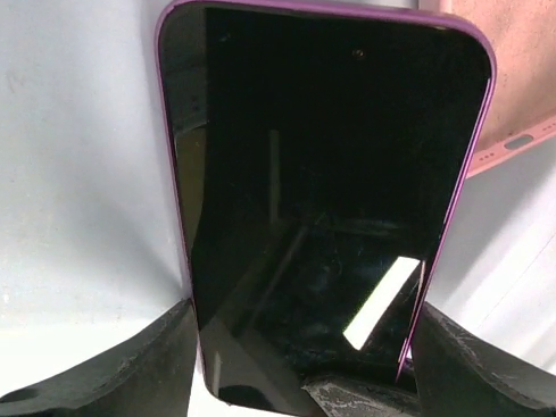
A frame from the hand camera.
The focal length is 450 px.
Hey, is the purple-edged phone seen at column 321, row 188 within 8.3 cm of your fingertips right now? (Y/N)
Y

